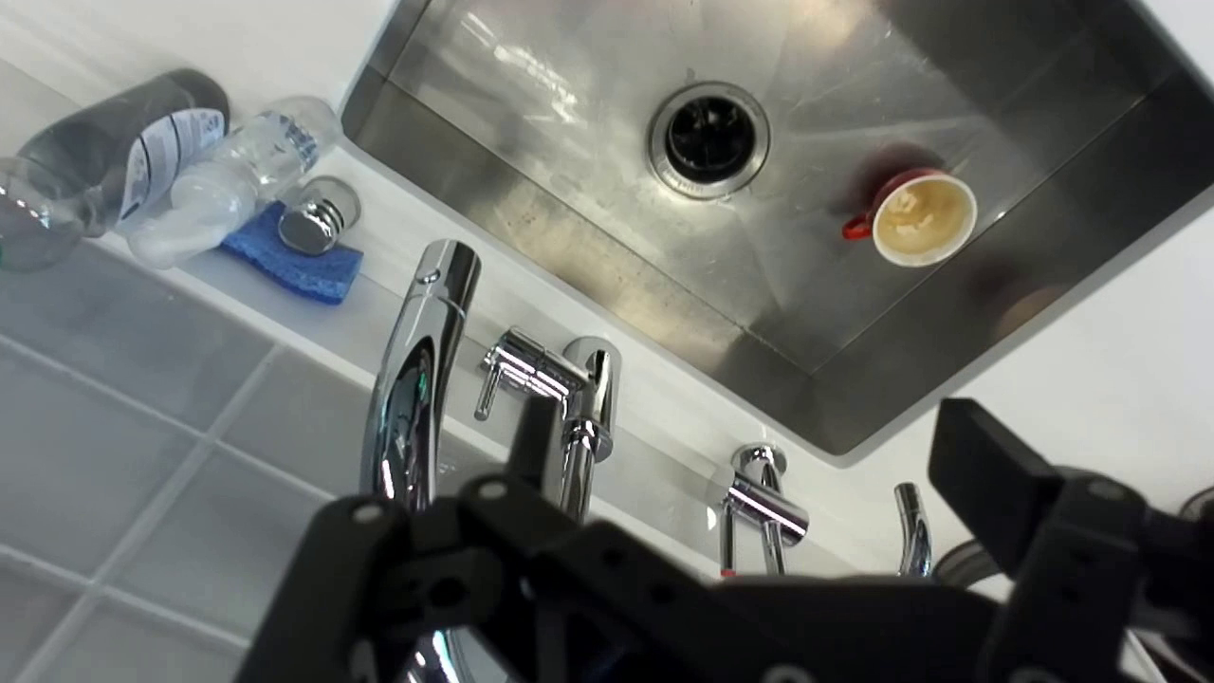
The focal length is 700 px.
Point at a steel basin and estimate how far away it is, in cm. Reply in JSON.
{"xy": [834, 86], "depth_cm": 64.5}
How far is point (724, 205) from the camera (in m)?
0.718
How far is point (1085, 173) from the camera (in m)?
0.650
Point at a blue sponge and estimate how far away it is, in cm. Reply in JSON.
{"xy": [294, 262], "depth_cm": 50.6}
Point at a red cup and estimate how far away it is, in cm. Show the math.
Location: (919, 222)
Edges: (882, 187), (953, 255)
Size in pixels = sqrt((953 - 882)**2 + (255 - 187)**2) = 98 px
Physical size ~ 9.7 cm
Depth = focal length * physical size / size in pixels = 700 * 9.7 / 98 = 69.3 cm
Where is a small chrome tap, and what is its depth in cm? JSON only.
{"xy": [765, 504], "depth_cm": 60.7}
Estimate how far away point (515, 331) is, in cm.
53.8
